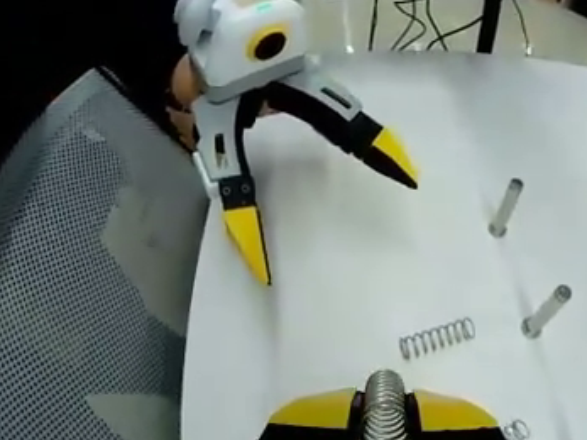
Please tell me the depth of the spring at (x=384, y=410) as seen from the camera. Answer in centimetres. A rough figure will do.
10
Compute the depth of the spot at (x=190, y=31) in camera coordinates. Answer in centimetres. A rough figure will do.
20
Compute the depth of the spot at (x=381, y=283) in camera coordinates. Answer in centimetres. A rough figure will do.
26
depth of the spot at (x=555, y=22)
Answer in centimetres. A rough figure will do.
258
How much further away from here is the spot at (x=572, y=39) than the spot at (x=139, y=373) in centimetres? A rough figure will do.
204
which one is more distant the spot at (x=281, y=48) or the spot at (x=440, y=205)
spot at (x=440, y=205)
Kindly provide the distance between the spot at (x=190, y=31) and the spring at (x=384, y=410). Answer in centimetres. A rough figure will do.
22
